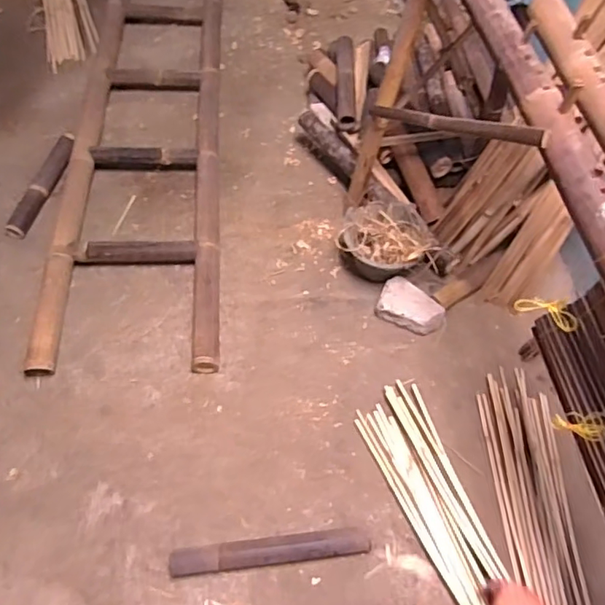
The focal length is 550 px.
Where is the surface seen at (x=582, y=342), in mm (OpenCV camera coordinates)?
(505, 73, 997)

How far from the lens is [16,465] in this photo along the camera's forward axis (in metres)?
1.472

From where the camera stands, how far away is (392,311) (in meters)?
1.680

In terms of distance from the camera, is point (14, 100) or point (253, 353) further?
point (14, 100)

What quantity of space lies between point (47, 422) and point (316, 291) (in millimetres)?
872

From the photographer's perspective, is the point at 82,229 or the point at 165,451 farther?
the point at 82,229

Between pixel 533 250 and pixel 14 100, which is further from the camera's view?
pixel 14 100

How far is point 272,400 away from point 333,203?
0.743 metres

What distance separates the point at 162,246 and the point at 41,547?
0.896m

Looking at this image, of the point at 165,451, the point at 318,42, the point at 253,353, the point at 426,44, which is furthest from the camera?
the point at 318,42

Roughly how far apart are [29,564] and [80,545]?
4.87 inches

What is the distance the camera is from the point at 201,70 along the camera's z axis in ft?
7.058

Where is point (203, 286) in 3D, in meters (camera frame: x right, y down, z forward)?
(-0.304, -0.050, 1.692)

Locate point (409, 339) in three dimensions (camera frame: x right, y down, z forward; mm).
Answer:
(325, 112, 1682)

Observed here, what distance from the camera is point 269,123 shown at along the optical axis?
209.5cm

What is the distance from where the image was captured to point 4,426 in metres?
1.528

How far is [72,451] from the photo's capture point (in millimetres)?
1506

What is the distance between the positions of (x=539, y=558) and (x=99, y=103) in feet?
6.811

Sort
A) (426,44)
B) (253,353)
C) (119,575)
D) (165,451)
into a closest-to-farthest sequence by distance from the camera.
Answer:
1. (119,575)
2. (165,451)
3. (253,353)
4. (426,44)

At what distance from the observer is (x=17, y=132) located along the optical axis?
2.090m

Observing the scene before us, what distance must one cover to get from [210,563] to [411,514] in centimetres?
52.8

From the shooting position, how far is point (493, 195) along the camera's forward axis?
1.579 metres

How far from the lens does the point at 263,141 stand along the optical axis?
204.4 cm
